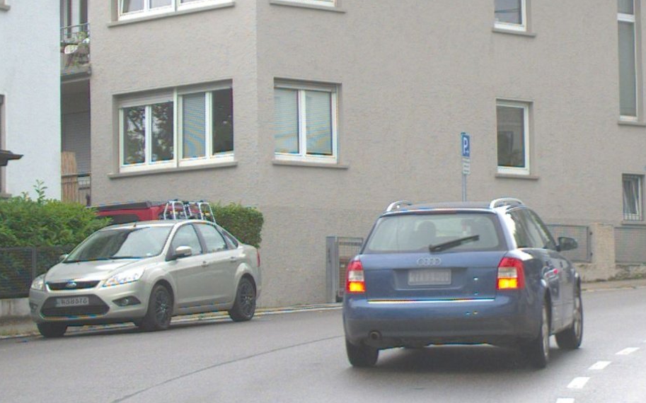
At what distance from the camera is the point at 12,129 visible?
127 feet

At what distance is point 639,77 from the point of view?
5280cm

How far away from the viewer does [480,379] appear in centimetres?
1958

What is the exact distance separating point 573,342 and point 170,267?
9.70m

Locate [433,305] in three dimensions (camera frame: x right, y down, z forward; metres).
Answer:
(0.90, 0.84, 19.72)

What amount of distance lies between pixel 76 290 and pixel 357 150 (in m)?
16.2

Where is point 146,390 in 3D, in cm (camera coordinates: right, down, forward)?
(-135, 144, 1857)

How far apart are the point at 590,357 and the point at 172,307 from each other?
10653mm

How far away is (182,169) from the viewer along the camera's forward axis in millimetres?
47303

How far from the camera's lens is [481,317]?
64.2 feet

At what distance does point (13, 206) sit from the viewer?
3649 cm

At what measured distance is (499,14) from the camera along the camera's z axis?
49741 mm

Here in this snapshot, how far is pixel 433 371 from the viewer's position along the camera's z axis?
2029 centimetres

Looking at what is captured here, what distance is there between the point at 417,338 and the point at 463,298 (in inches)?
19.8

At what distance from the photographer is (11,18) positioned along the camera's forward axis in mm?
38394

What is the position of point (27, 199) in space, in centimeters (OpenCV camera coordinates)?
(-457, -4, 3752)
